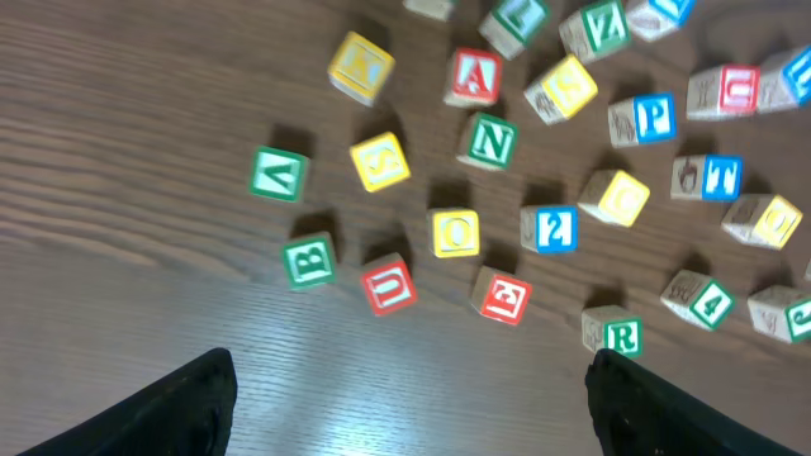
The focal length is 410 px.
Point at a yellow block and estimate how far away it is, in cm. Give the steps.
Location: (570, 86)
Edges: (555, 68), (584, 104)
Span in the image = √((584 − 555)² + (104 − 68)²) = 46 px
Actual span ≈ 3.1 cm
Distance from the camera = focal length × actual span ÷ span in the image = 410 × 3.1 ÷ 46 = 27.6 cm
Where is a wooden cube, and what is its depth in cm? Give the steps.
Location: (762, 221)
Edges: (746, 244), (778, 195)
Span in the image = √((778 − 746)² + (244 − 195)²) = 59 px
Actual span ≈ 4.2 cm
Distance from the camera = focal length × actual span ÷ span in the image = 410 × 4.2 ÷ 59 = 29.2 cm
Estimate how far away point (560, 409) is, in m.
0.331
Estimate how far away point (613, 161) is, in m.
0.313
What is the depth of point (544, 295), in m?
0.318
